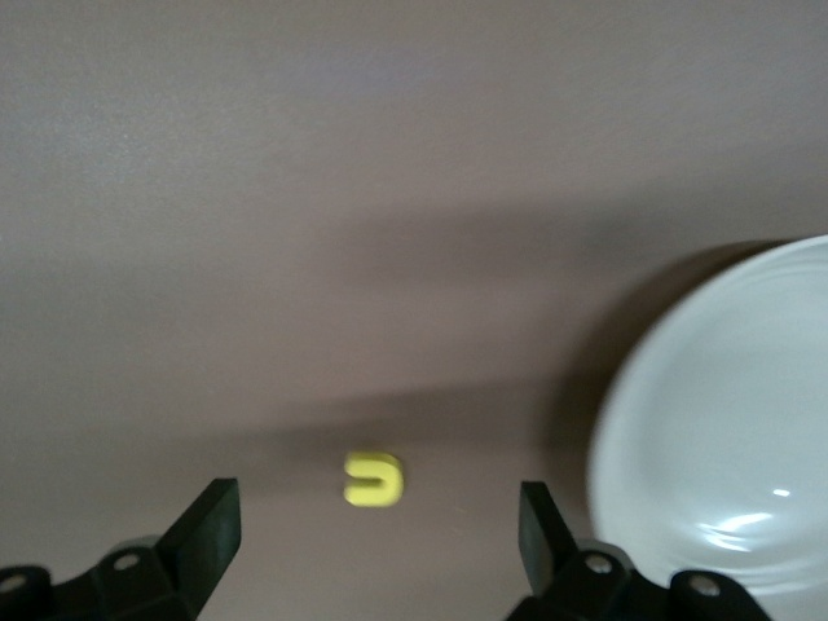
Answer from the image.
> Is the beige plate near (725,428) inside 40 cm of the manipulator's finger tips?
Yes
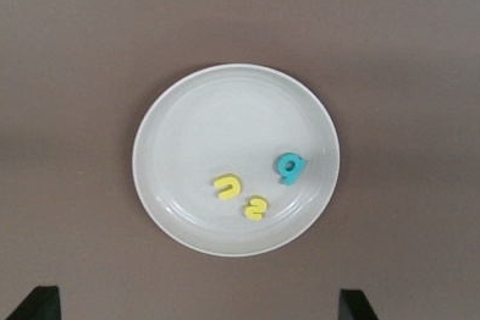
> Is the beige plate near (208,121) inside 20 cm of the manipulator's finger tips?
No
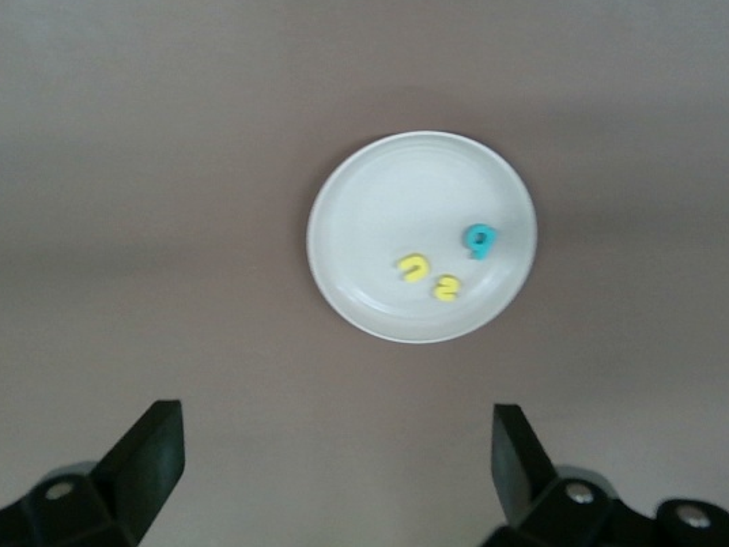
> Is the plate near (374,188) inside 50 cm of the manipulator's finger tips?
Yes
